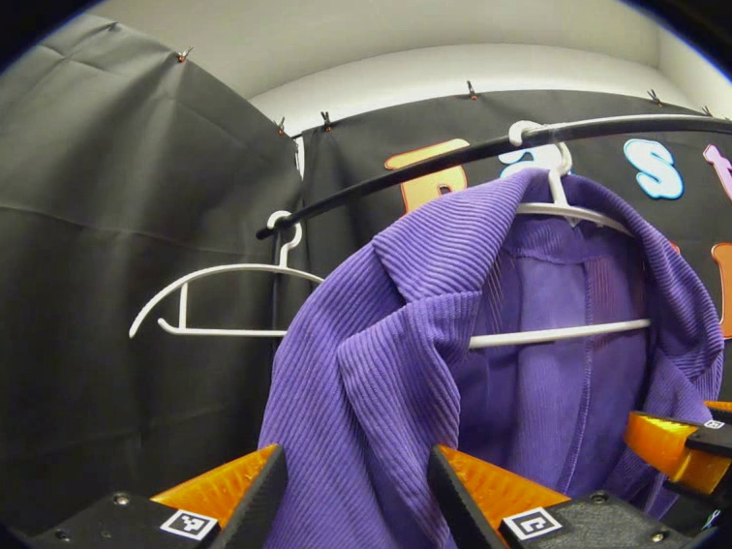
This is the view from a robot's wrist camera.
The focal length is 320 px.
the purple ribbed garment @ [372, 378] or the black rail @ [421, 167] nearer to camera The purple ribbed garment.
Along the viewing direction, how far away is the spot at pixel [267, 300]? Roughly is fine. About 29 inches.
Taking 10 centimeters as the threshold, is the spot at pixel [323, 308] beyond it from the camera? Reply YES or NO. YES.
